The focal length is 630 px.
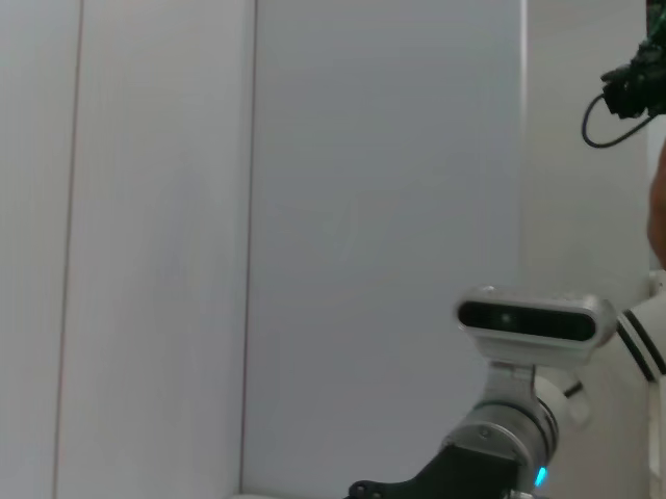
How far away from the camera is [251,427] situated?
2.988 ft

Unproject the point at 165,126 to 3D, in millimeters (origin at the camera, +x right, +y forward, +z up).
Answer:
(-182, 724, 144)

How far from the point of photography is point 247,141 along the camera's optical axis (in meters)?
0.929

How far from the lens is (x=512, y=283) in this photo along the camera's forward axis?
0.817m

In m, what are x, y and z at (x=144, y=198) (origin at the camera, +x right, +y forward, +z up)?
(-0.195, 0.682, 0.058)

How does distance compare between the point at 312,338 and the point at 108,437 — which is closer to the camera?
the point at 108,437

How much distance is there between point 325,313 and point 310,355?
62 millimetres

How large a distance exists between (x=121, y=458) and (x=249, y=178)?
1.432 ft

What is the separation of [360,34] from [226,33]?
187mm

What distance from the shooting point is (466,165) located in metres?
0.842

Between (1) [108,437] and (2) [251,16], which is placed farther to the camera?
(2) [251,16]

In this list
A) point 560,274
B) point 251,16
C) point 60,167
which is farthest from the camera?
point 560,274

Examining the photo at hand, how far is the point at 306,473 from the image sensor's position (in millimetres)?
884

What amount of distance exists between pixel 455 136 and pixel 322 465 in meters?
0.484

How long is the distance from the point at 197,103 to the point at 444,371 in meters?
0.468

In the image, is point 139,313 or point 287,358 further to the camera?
point 287,358

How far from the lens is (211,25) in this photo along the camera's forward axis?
833 millimetres

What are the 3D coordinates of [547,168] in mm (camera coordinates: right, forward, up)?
(544, 1567, 205)

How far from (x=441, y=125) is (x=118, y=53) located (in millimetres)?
422

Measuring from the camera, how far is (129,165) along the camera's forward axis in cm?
66.0

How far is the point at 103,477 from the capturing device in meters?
0.626

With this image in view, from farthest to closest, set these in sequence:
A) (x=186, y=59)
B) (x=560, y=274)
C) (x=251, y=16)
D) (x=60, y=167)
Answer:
1. (x=560, y=274)
2. (x=251, y=16)
3. (x=186, y=59)
4. (x=60, y=167)

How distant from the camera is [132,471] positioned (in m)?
0.670
